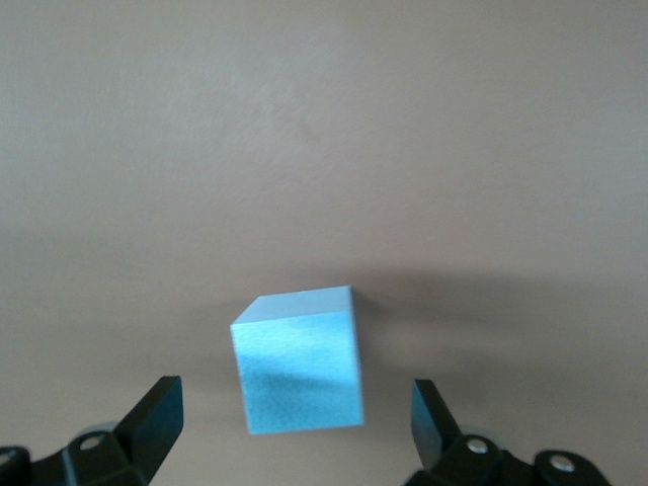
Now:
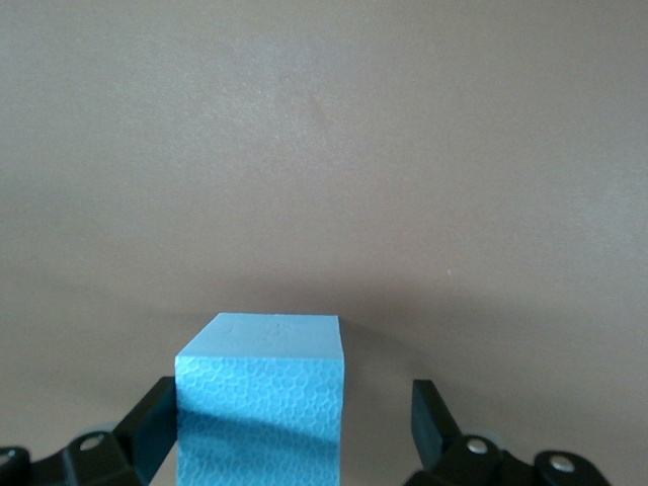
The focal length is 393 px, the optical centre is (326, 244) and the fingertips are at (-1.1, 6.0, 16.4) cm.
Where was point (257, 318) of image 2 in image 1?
[287, 295]
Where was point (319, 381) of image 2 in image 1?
[333, 328]
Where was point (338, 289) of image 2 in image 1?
[352, 268]
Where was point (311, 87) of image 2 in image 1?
[299, 114]
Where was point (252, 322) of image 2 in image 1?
[283, 298]
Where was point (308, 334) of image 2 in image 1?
[324, 299]
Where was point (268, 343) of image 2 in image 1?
[295, 308]
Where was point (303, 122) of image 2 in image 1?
[297, 141]
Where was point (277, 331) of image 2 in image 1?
[302, 301]
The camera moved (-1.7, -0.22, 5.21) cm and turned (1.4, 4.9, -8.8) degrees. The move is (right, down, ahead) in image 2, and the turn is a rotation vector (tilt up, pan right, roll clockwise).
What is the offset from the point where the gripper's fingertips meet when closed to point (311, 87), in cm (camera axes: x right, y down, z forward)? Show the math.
Same point in image 1: (299, 114)
Lens distortion: small
Corrected for the turn = (299, 114) rotated by (-1.4, -4.9, 8.8) degrees = (285, 118)
Shift in y = 118 - 87 = 31 px
Pixels from centre = 118 - 244 = -126 px
Depth = (focal length * move down - pixels from centre * move ahead) / shift = (393 * (-0.22) - (-126) * 5.21) / 31 = (-86.46 - (-656.46)) / 31 = 570 / 31 = 18.4 cm
Right of the camera = (x - centre x) * depth / focal length = (311 - 326) * 18.4 / 393 = -0.7 cm
Down from the camera = (y - centre y) * depth / focal length = (87 - 244) * 18.4 / 393 = -7.4 cm
From the fingertips = (right, down, depth) - fingertips = (-0.7, -7.4, 18.4) - (-1.1, 6.0, 16.4) = (0.4, -13.4, 2.0) cm
Would the fingertips close on that exact spot? no
